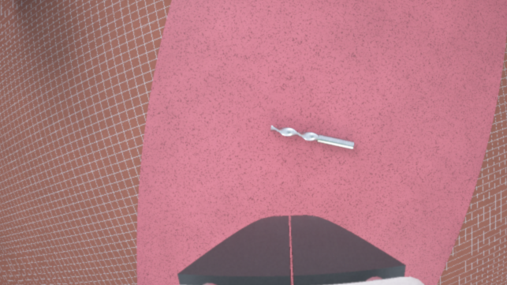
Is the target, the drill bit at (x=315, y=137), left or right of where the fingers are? right
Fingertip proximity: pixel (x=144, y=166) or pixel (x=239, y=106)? pixel (x=239, y=106)
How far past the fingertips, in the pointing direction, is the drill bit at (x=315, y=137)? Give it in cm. 10.0 centimeters
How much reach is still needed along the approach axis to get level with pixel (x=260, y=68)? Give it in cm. 10.2 centimeters
